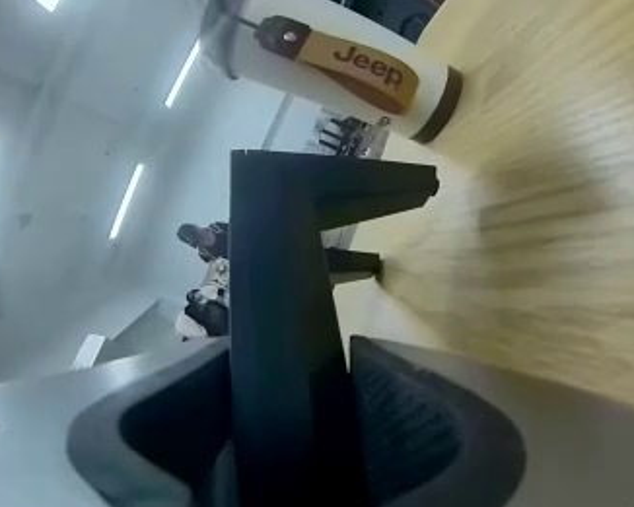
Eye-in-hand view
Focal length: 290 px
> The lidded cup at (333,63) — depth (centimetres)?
Around 14.8 centimetres.
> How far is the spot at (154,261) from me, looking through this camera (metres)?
Around 4.812 metres.
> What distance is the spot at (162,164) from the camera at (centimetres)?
Somewhere near 442.1 centimetres.
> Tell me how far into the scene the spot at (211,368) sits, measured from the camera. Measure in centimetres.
Roughly 8.0 centimetres.
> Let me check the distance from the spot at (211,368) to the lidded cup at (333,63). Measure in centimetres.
Looks like 16.3 centimetres.
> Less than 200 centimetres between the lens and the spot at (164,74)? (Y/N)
N
